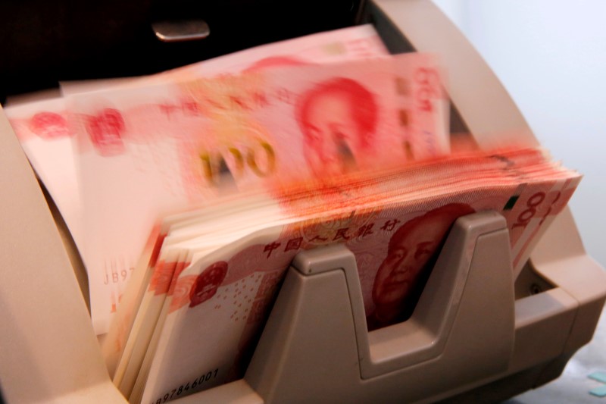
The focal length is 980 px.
Prompt: How far does the camera sit from the metal handle on machine? (in mm) Format: JSON
Response: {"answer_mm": 451}

Prompt: Measure the metal handle on machine for me, longest side. (in mm) Format: JSON
Response: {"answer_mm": 26}

Prompt: Let me check the distance from the pink banknote at pixel [227, 145] to the metal handle on machine at pixel [181, 30]. (in mm) Format: JSON
Response: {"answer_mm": 95}

Prompt: Give the depth of the pink banknote at pixel [227, 145] relative to the camera. (in mm) Format: JSON
Response: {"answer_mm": 379}

